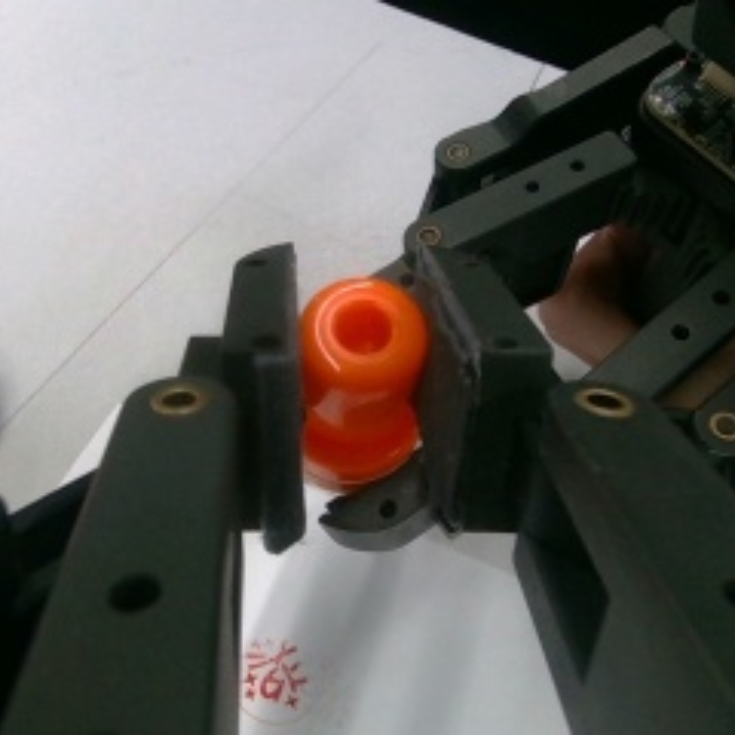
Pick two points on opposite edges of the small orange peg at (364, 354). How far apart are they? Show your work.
Real span ≈ 3.4 cm
Opposite edges: (364, 280), (364, 482)
Span in the image = 482 − 280 = 202 px
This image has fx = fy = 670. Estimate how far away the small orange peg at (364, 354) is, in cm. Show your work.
Distance = focal length × real span ÷ span in the image = 670 × 3.4 ÷ 202 = 11.3 cm
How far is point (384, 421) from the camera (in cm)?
10.7
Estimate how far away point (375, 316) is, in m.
0.106
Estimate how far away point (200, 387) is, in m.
0.081
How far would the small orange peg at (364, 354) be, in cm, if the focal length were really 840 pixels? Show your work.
Distance = focal length × real span ÷ span in the image = 840 × 3.4 ÷ 202 = 14.1 cm
